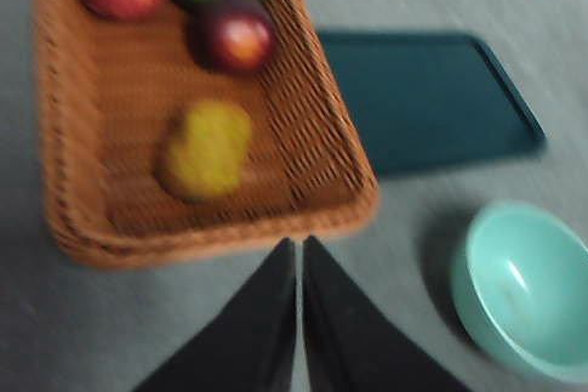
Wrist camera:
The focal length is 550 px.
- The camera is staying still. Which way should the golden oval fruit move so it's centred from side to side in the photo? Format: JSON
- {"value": "right"}
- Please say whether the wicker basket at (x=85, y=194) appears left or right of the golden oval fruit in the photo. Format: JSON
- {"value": "left"}
